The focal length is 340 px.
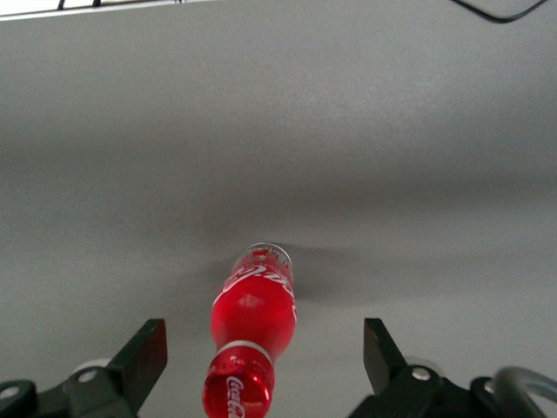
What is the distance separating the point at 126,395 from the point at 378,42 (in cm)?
28.8

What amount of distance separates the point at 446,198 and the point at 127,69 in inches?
11.75

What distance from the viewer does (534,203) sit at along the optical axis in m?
0.302

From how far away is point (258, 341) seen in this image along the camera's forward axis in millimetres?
152

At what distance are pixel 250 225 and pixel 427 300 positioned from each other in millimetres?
179

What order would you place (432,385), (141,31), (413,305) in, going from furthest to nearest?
1. (413,305)
2. (141,31)
3. (432,385)

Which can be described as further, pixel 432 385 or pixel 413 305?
pixel 413 305

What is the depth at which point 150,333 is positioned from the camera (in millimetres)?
128

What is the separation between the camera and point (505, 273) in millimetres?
308

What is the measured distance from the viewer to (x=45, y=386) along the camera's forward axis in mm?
315

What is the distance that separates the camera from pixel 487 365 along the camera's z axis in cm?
31.9

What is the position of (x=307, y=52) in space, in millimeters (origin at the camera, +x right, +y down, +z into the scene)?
(21, -130, 276)

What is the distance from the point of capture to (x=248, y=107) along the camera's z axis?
0.286 m

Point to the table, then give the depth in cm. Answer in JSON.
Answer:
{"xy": [348, 131], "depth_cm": 29.0}

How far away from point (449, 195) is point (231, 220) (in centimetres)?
19.7

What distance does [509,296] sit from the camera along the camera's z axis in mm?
311

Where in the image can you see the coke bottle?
(251, 335)

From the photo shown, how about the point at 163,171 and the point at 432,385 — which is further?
the point at 163,171

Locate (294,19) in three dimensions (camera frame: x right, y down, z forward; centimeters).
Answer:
(1.0, -15.5, 27.1)
